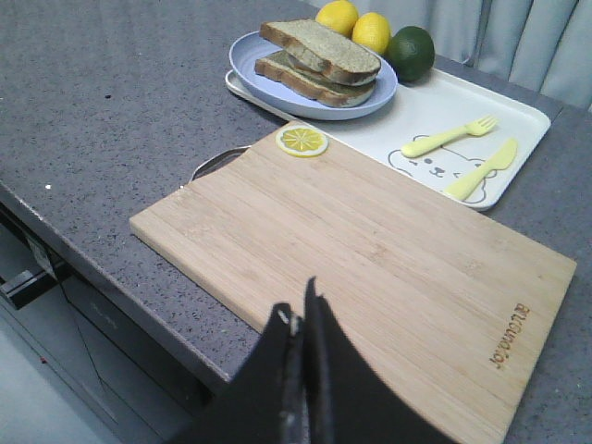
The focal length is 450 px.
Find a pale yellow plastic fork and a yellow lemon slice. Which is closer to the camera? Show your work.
Pale yellow plastic fork: at (448, 136), depth ≈ 55.7 cm
Yellow lemon slice: at (302, 140), depth ≈ 50.4 cm
Compare the depths: 50.4 < 55.7
Closer to the camera: yellow lemon slice
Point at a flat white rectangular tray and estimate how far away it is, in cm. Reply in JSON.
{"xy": [518, 125], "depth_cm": 60.9}
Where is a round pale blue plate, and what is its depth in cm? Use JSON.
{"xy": [251, 56], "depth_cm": 62.5}
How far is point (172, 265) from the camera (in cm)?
38.6
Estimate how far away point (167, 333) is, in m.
0.348
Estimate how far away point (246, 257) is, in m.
0.382
